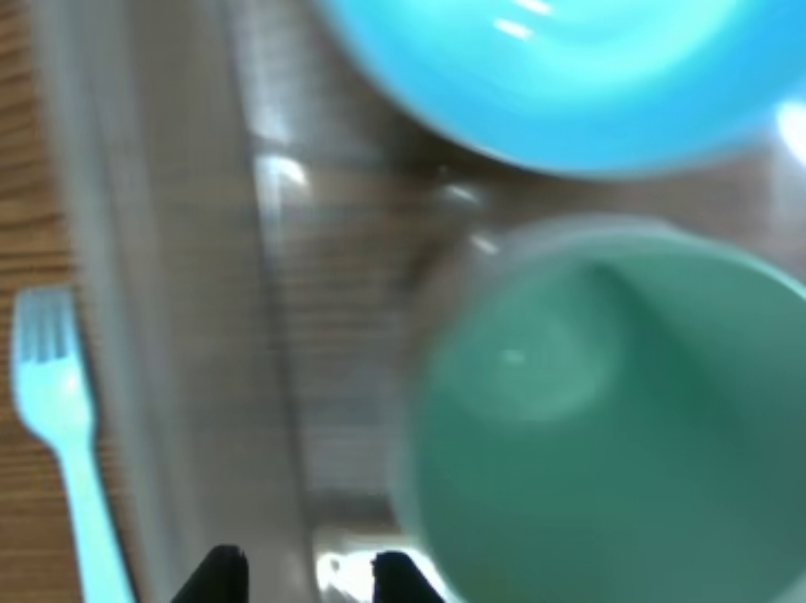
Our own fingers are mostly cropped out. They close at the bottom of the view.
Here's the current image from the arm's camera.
<question>Estimate the straight-line distance from the gripper tips to the green cup at 648,463.</question>
<answer>104mm</answer>
<question>Before approaching the blue bowl at 600,49, how far must I move horizontally and vertically to be lined up?</question>
<answer>Right: 70mm, then up: 56mm</answer>
<question>how far ahead along the gripper direction is the blue bowl at 600,49</question>
<answer>115mm</answer>
